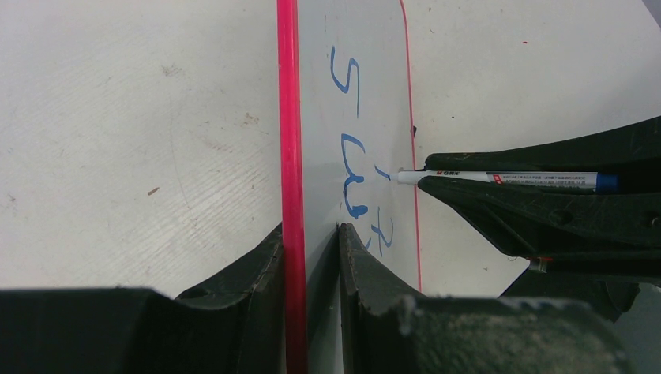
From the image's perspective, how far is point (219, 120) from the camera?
0.37 m

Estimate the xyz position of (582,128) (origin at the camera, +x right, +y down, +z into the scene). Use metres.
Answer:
(0.350, -0.082, 0.472)

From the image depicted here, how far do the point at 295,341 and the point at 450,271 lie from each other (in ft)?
1.13

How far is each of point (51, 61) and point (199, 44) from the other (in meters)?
0.14

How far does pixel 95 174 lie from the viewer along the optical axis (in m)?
0.34

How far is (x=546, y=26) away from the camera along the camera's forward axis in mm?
476

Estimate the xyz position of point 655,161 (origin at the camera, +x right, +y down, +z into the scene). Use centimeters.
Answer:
(14.7, -1.2, 15.4)

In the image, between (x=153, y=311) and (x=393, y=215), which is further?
(x=393, y=215)

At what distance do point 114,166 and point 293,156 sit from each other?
30.6 centimetres

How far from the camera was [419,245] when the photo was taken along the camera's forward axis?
403 mm

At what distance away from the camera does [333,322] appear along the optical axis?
13.3 centimetres

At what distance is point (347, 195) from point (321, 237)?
3.8 centimetres

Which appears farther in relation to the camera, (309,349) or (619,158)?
(619,158)

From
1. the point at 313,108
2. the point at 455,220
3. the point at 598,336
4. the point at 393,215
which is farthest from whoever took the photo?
the point at 455,220

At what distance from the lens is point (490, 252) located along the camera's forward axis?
423 mm

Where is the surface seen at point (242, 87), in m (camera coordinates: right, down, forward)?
(-0.097, -0.109, 0.377)

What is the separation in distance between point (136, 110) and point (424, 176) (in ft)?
0.99

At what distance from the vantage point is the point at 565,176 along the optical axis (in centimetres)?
17.9

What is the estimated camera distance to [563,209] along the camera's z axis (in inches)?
6.72

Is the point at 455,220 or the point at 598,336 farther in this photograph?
the point at 455,220

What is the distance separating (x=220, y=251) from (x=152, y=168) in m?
0.11

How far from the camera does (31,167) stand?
32.6 cm

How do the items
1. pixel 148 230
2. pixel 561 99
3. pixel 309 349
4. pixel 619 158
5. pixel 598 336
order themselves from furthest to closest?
pixel 561 99 > pixel 148 230 > pixel 619 158 > pixel 309 349 > pixel 598 336
